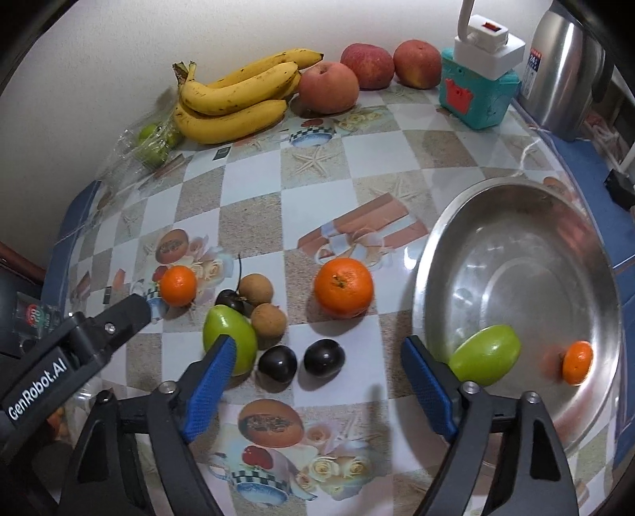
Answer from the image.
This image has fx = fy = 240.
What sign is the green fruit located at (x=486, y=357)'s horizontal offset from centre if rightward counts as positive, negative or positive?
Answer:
positive
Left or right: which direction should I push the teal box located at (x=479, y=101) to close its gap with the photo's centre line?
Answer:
left
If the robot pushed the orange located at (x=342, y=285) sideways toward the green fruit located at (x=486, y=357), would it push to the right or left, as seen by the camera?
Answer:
right
